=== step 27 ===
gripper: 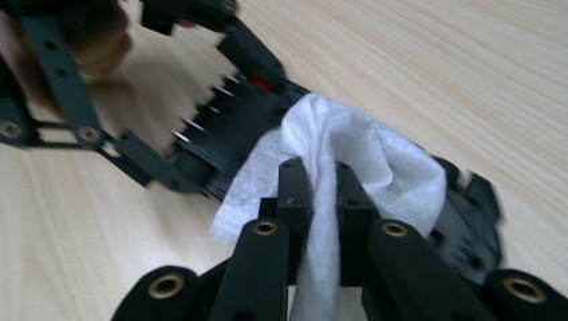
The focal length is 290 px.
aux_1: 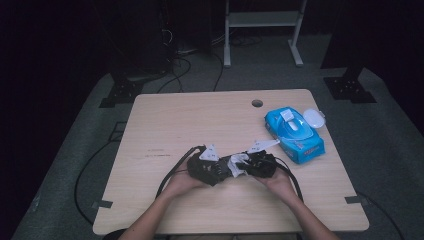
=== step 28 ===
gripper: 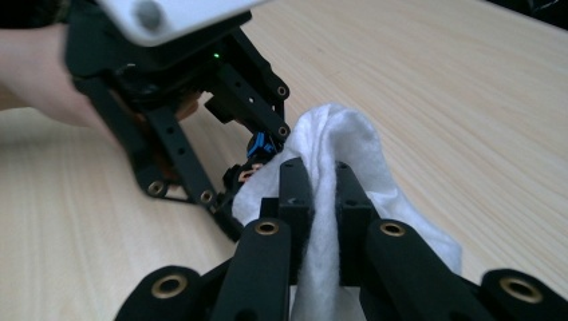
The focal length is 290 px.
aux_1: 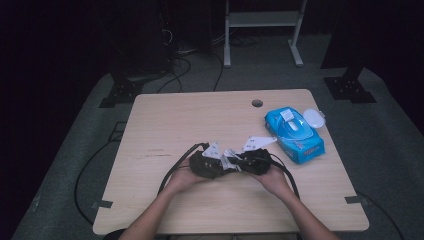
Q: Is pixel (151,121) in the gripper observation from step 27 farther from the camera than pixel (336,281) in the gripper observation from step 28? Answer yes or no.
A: yes
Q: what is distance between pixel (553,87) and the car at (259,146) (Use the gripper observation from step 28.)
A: approx. 29.4cm
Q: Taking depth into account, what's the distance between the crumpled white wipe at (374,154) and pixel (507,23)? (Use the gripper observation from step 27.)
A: approx. 20.0cm
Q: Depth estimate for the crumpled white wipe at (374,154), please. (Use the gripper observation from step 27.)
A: approx. 9.4cm
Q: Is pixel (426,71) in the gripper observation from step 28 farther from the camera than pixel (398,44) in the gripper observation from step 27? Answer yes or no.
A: yes
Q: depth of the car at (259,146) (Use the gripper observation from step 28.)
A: approx. 15.6cm
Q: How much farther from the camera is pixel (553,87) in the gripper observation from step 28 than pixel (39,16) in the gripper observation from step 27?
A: 16.1cm
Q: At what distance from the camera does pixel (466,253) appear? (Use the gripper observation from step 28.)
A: approx. 17.4cm
